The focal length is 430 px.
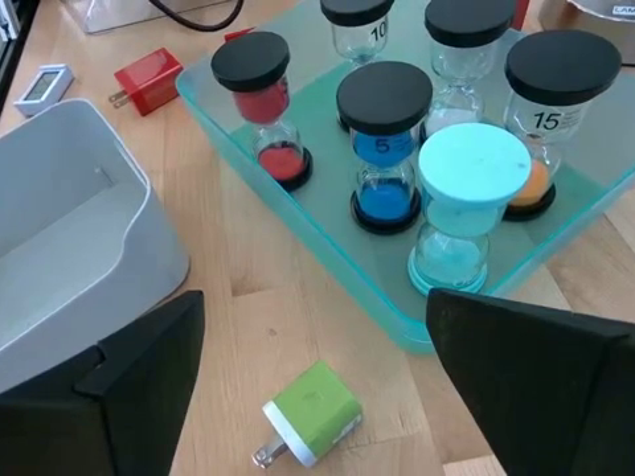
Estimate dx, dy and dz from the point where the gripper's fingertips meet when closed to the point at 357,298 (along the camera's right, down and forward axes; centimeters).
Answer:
(2.2, 1.7, 14.6)

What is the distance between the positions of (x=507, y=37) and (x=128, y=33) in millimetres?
413

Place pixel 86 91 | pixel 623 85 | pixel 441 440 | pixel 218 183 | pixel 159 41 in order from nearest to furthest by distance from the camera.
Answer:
pixel 441 440 → pixel 623 85 → pixel 218 183 → pixel 86 91 → pixel 159 41

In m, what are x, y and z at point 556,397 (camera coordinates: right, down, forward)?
(0.036, 0.024, 0.068)

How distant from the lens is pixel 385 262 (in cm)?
27.6

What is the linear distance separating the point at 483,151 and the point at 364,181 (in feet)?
0.294

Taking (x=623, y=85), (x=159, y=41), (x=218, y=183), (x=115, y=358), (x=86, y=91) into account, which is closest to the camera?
(x=115, y=358)

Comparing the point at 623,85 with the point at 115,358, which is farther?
the point at 623,85

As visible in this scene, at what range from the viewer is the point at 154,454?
0.073 meters

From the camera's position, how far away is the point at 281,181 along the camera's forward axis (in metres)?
0.313

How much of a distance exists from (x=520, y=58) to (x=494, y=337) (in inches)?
7.01

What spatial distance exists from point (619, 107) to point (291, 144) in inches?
7.58

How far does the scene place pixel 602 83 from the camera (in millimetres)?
196

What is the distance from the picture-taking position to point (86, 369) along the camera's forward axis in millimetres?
63

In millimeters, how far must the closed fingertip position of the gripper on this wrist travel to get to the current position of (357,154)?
145

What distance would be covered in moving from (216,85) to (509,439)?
29.8 cm

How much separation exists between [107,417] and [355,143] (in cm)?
19.8

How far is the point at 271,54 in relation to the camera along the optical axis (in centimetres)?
24.1

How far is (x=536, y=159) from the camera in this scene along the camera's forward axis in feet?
0.821

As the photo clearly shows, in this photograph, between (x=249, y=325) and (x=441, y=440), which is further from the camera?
(x=249, y=325)

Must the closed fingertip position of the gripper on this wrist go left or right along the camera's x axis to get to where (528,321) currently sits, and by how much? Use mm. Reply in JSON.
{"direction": "right", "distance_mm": 34}

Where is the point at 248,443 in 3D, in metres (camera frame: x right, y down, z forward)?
(-0.037, 0.110, 0.227)

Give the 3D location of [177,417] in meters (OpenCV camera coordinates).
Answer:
(-0.028, 0.036, 0.085)

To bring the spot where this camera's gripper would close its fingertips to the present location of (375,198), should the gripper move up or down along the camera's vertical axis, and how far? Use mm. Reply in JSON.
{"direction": "up", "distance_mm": 43}

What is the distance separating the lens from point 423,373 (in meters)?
0.236

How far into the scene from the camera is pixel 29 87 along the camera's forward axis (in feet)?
1.373

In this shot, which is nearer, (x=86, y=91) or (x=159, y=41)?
(x=86, y=91)
